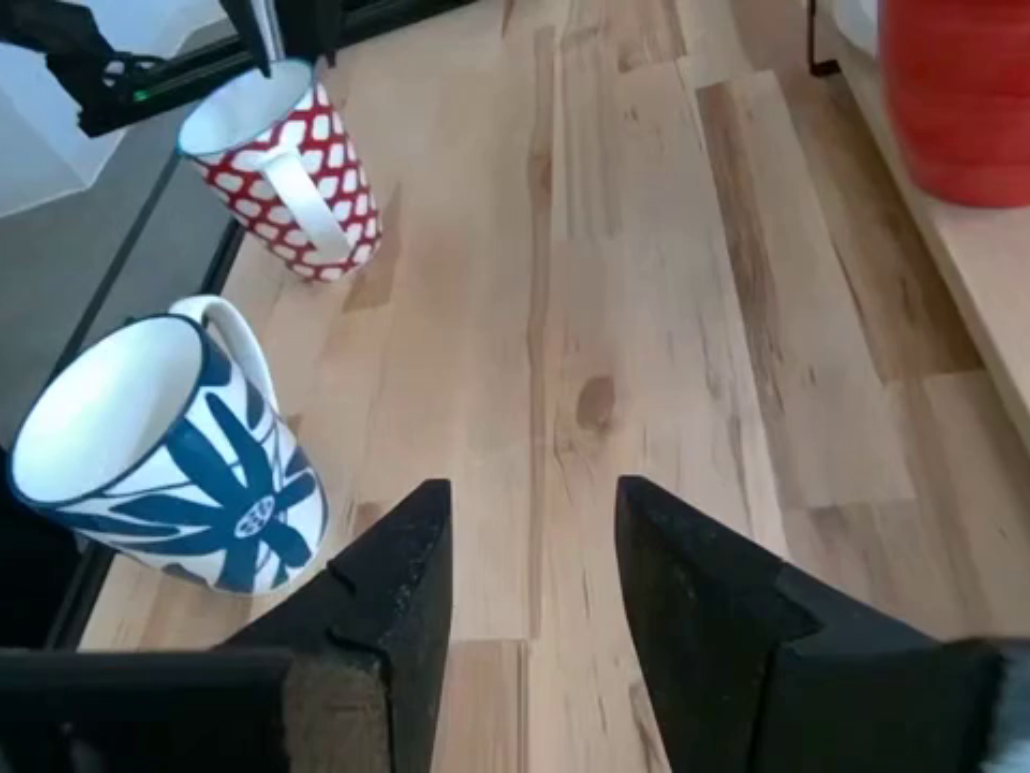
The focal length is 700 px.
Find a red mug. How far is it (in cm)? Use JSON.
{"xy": [267, 142], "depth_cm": 34.2}
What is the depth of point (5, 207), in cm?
294.5
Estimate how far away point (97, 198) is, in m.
2.801
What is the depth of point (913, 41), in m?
0.209
